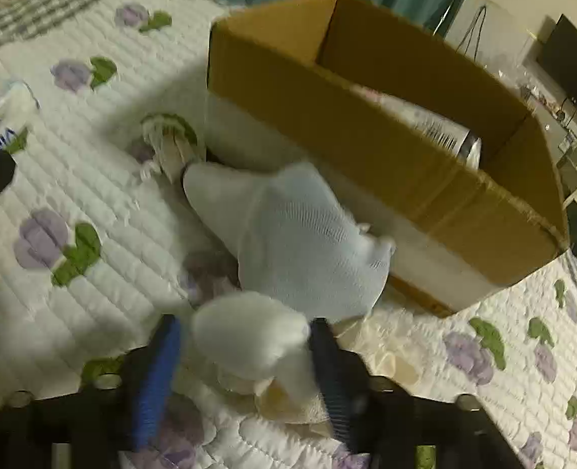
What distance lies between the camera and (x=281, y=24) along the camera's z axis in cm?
17.8

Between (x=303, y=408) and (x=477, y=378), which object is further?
(x=477, y=378)

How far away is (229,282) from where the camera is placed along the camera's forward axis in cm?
17.1

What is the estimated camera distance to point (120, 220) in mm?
173

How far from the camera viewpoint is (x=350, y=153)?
0.137 meters

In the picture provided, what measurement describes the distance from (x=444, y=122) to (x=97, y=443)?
0.758 ft

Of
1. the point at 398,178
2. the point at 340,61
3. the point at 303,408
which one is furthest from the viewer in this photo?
the point at 340,61

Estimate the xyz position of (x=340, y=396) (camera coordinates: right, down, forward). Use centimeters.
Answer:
(1.6, 4.4, 7.7)

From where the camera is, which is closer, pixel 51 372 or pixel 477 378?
pixel 51 372

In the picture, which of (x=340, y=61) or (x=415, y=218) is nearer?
(x=415, y=218)

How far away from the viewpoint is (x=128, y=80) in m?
0.234

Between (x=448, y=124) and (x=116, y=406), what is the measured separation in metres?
0.224

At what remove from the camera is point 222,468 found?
11.0 cm

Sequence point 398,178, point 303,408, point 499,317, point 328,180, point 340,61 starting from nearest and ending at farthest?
point 303,408 < point 398,178 < point 328,180 < point 499,317 < point 340,61

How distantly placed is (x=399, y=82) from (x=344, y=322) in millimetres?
239

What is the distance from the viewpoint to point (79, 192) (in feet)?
0.571

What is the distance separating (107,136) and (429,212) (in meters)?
0.226

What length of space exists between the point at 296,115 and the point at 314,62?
0.590 ft

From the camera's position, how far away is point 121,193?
0.600 ft

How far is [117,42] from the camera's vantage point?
24.0 centimetres

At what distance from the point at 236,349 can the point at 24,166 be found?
21.0 cm

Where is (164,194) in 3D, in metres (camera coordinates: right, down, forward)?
(-0.080, -0.027, 0.191)

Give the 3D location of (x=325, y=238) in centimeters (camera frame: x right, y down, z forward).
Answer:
(1.6, 0.1, 13.1)
